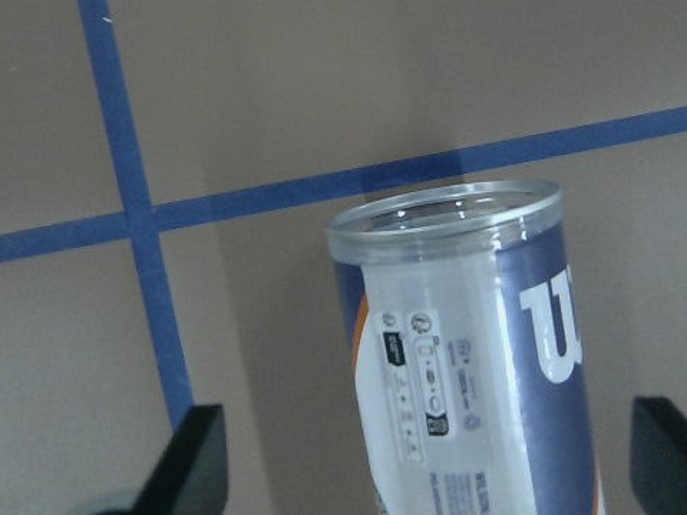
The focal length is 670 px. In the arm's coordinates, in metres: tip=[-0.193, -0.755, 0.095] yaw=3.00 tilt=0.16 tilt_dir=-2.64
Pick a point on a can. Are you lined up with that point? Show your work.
Can: at (455, 277)
Spot straight below the gripper: (404, 378)
Error right in the image ~ 0.014 m
Error up in the image ~ 0.029 m
Image right, in the arm's axes = (cos(yaw), sin(yaw)) = (cos(3.00), sin(3.00)) = (-0.990, 0.141)
Image up, in the arm's axes = (-sin(yaw), cos(yaw)) = (-0.141, -0.990)
Move = error right * image right + error up * image up = 0.014 * (-0.990, 0.141) + 0.029 * (-0.141, -0.990) = (-0.018, -0.027) m
Target = tip + move = (-0.193, -0.755) + (-0.018, -0.027) = (-0.211, -0.782) m
Distance to move = sqrt((-0.018)**2 + (-0.027)**2) = 0.032 m
Lined up (within 0.02 m)? 0.032 >= 0.02, so no
